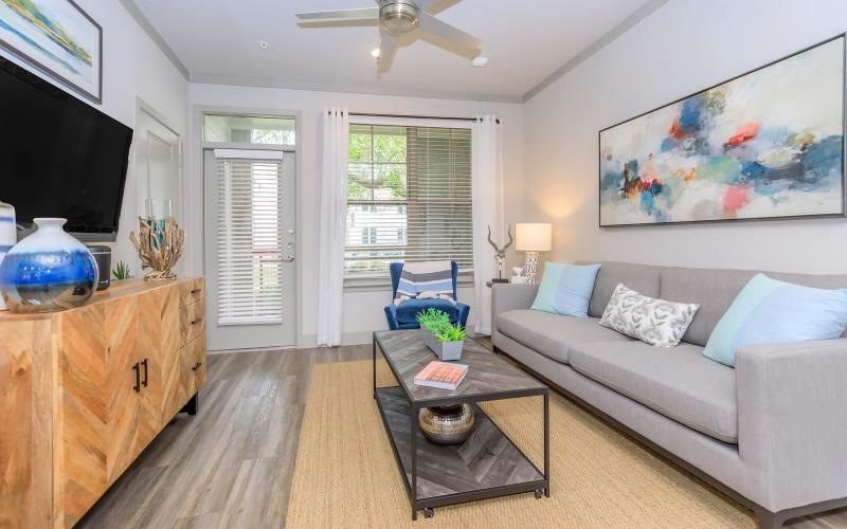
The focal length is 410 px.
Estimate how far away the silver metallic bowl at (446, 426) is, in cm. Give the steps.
Opposite edges: (418, 424), (474, 424)
Physical size ≈ 26.7 cm
Apparent size = 474 − 418 = 56 px
Distance from the camera = focal length × physical size ÷ apparent size = 410 × 26.7 ÷ 56 = 195.5 cm
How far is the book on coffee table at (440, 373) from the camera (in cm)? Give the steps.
Opposite edges: (419, 371), (464, 378)
Physical size ≈ 20.1 cm
Apparent size = √((464 − 419)² + (378 − 371)²) = 46 px
Distance from the camera = focal length × physical size ÷ apparent size = 410 × 20.1 ÷ 46 = 179.2 cm
